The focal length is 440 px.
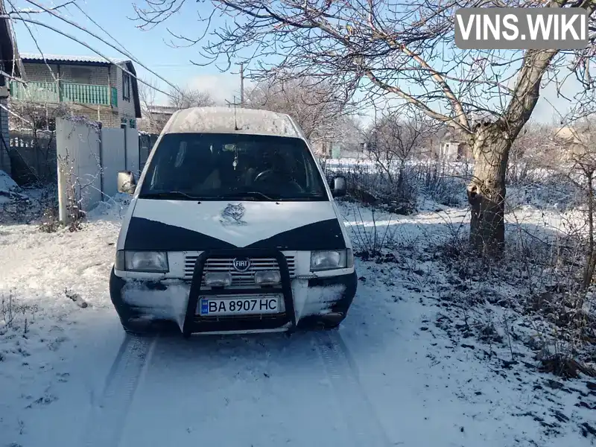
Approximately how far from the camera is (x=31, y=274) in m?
5.89

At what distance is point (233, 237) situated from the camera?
11.4ft

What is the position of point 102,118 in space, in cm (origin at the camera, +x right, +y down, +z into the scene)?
(-1335, -720, 2975)

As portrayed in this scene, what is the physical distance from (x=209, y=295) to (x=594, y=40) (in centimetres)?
532

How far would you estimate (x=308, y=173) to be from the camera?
4.76 meters

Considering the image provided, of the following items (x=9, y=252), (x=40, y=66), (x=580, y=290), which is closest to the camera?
(x=580, y=290)

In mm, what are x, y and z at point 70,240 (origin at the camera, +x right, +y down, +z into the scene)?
(-4157, 306, 7957)

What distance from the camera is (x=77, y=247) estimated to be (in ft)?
24.4

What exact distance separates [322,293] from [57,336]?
2.51 meters

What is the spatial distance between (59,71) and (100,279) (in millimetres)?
28834

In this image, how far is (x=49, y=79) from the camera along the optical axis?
27.3m

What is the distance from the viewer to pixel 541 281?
5.53 metres

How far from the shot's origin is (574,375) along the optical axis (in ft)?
11.6

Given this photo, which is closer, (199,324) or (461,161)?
(199,324)

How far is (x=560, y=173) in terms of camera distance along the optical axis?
178 inches

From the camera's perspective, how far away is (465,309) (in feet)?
16.3

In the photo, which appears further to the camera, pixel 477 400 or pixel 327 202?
pixel 327 202

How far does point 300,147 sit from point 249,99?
12.0ft

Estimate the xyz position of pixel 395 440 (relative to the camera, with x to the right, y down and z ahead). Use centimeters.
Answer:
(63, 140, 280)

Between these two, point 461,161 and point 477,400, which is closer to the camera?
point 477,400

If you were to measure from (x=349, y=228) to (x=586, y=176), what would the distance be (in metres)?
5.66

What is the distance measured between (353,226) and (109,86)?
24054mm

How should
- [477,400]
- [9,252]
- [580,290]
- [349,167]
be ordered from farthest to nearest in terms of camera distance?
[349,167] → [9,252] → [580,290] → [477,400]
